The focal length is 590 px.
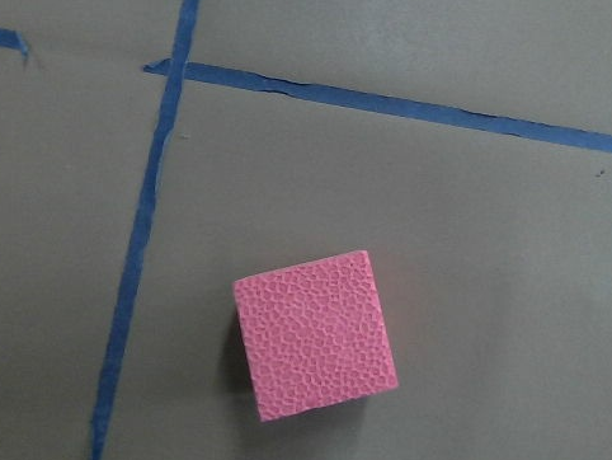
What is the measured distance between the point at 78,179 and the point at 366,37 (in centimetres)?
17.9

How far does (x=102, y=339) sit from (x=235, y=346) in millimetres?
71

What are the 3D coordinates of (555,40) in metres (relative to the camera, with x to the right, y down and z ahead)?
(0.143, -0.109, 0.325)

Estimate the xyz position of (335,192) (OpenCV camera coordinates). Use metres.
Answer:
(0.017, -0.021, 0.323)

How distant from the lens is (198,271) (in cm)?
32.2

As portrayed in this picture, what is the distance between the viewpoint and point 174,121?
32.7 centimetres

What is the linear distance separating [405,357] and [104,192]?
187mm

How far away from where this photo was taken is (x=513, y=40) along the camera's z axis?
0.326 metres

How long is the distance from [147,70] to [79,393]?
0.588ft

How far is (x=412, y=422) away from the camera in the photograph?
31.6 cm

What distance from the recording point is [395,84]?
0.326m

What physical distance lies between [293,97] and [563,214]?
163 mm

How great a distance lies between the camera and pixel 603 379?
1.034 ft

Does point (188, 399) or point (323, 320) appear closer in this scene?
point (323, 320)

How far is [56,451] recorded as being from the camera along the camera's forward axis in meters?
0.318

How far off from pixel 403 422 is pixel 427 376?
0.027m

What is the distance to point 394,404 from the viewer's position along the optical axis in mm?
317

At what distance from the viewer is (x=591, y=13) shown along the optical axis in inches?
12.82

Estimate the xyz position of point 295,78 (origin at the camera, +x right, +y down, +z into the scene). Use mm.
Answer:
(-6, -86, 327)

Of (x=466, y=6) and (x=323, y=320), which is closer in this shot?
(x=323, y=320)

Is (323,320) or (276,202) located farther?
(276,202)
